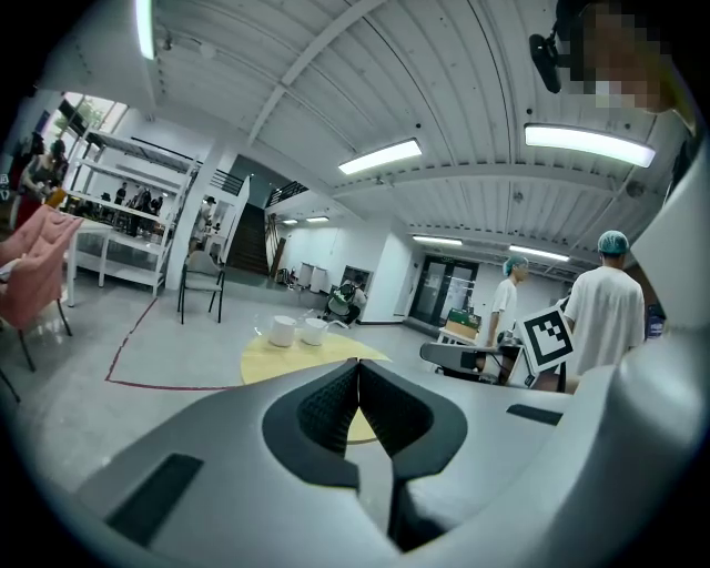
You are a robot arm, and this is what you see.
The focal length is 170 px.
- Depth reading at the spot at column 378, row 341 in m?
- Approximately 3.42 meters.
- The spot at column 412, row 229 to the spot at column 489, row 255, how far in m?
- Approximately 2.53 meters.
- Is the spot at column 300, row 160 or is the spot at column 413, row 246 the farther one from the camera?
- The spot at column 413, row 246.
- Answer this for the image: the spot at column 489, row 255 closer to the camera than the spot at column 432, row 138?
- Nope.
- the depth at the spot at column 388, row 296 in m?
- Approximately 4.75 meters.
- Checking: how far is the spot at column 412, row 229 from my camera right now in m?
- Approximately 4.62 meters.
